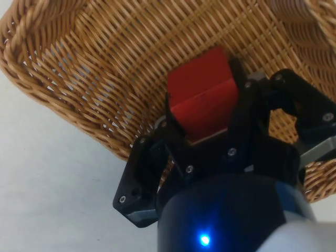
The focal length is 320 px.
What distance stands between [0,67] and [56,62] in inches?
1.49

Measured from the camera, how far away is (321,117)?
5.81 inches

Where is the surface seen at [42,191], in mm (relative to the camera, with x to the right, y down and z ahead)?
(-154, 73, 391)

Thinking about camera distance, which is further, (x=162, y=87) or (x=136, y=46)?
(x=162, y=87)

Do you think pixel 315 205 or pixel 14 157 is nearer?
pixel 14 157

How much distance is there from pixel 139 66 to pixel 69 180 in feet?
0.611

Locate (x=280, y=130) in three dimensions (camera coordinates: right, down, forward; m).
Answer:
(0.109, -0.002, 0.316)

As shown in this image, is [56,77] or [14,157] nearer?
[56,77]

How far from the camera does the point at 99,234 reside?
1.518 ft

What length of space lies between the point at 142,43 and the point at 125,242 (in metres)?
0.333

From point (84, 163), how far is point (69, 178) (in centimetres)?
3.4

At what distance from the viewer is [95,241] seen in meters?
0.476

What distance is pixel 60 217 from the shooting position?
0.430m

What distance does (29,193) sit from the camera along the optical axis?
0.393m

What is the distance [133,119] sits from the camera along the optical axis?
27.2 centimetres

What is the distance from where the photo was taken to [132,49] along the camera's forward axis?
253mm

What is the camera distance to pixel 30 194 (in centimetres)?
39.4
